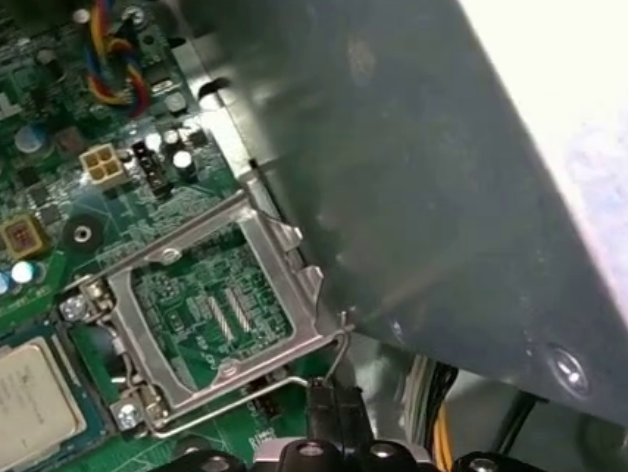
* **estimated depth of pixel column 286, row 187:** 16.9 centimeters
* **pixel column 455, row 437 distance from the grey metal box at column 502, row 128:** 17.3 centimeters
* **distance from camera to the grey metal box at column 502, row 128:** 5.2 centimeters
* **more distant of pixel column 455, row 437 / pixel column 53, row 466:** pixel column 455, row 437
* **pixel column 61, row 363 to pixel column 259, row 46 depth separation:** 5.3 centimeters
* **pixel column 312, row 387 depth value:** 15.8 centimeters
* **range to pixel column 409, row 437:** 18.6 centimeters
